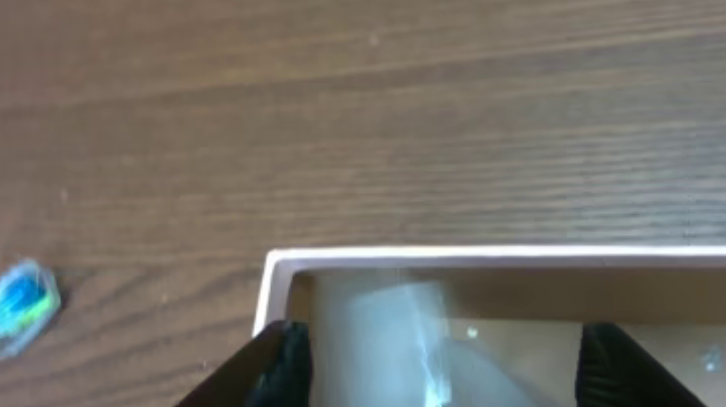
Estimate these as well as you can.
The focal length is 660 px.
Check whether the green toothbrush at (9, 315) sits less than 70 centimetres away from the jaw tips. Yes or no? Yes.
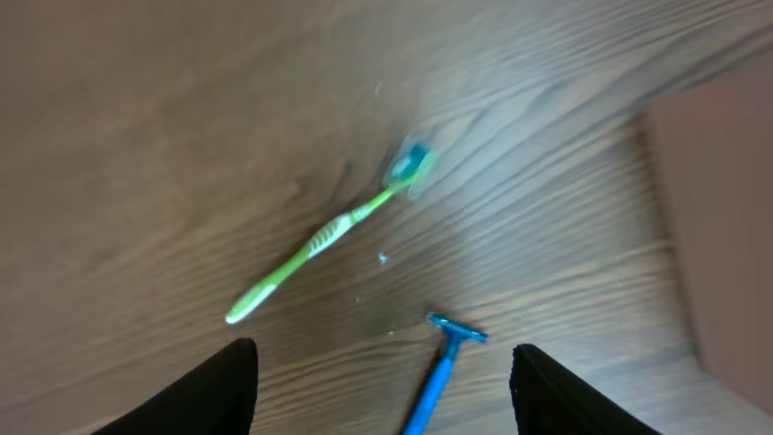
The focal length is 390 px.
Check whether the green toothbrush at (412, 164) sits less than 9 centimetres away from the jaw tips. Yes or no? No.
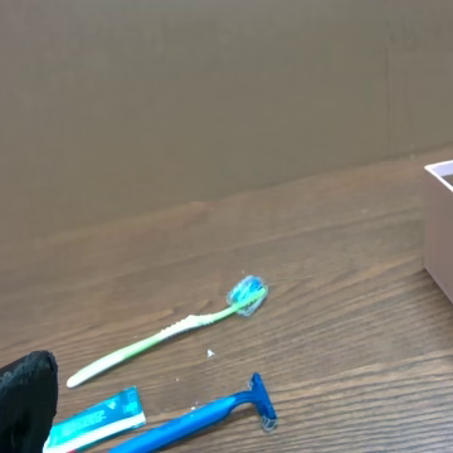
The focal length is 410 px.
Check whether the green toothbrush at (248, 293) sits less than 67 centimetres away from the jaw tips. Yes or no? Yes.
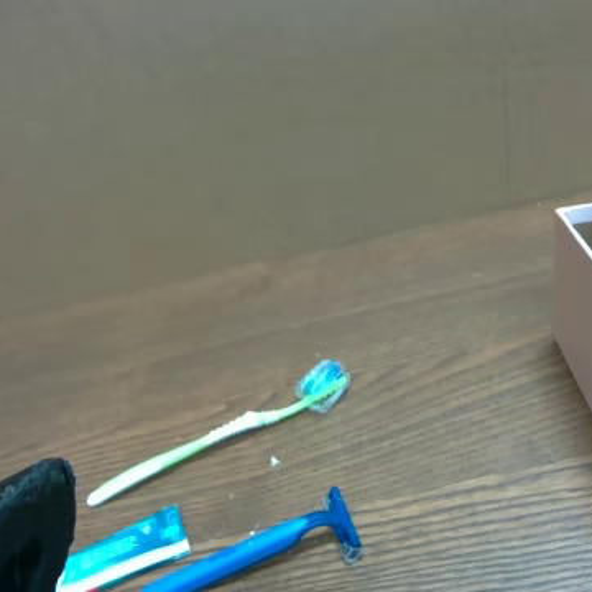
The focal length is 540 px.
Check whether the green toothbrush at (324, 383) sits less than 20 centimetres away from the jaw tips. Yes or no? No.
